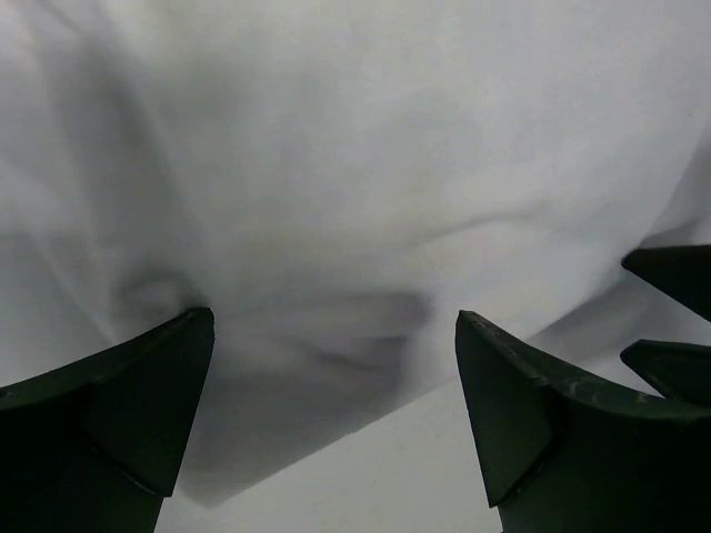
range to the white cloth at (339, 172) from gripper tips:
6 centimetres.
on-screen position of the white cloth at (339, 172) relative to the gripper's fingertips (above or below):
Above.
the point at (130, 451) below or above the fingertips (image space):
Below.
